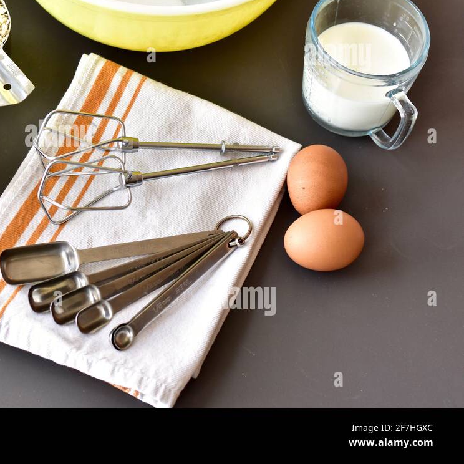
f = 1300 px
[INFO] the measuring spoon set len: 16.3 centimetres
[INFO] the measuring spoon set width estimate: 6.9 centimetres
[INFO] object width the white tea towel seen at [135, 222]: 18.1 centimetres
